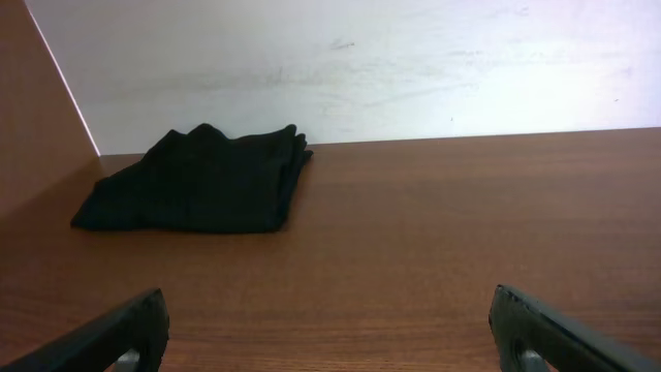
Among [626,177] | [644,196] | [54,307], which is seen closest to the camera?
[54,307]

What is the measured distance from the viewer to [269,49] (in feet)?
1.849

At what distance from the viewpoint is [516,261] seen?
33.6cm

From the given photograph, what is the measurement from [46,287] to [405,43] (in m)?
0.580

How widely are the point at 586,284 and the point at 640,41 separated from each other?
44.6 cm

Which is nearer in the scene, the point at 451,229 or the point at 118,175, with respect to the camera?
the point at 451,229

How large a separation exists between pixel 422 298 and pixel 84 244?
426 mm

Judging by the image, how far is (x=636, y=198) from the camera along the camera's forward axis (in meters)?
0.406

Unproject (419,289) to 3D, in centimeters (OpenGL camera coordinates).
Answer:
(8.3, -9.8, -31.7)

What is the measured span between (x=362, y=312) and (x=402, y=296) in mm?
42

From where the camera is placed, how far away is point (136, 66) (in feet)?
1.963

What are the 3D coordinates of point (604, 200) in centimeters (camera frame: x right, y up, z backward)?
(33.7, -1.7, -41.0)

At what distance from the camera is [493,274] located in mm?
325

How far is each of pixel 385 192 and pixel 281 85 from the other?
10.89 inches

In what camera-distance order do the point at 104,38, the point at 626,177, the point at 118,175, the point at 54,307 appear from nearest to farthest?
1. the point at 54,307
2. the point at 626,177
3. the point at 118,175
4. the point at 104,38

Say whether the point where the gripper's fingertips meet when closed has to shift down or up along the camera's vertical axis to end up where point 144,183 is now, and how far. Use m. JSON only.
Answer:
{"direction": "up", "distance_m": 0.039}

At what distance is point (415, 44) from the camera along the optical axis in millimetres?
540

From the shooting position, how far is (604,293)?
29.4 centimetres

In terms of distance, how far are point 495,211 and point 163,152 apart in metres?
0.523

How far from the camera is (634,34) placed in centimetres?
50.7

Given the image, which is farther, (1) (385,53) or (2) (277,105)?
(2) (277,105)

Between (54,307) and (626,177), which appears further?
(626,177)

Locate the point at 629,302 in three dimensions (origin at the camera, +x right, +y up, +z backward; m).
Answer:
(0.255, -0.099, -0.284)

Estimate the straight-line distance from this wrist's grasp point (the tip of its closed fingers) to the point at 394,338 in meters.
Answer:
0.209

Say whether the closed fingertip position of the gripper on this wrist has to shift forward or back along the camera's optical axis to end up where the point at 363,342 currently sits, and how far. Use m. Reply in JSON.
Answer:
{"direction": "forward", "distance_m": 0.180}

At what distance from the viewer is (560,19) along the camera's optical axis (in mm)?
505

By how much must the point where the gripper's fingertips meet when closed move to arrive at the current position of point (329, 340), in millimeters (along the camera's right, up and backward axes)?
(-1, -95, -185)
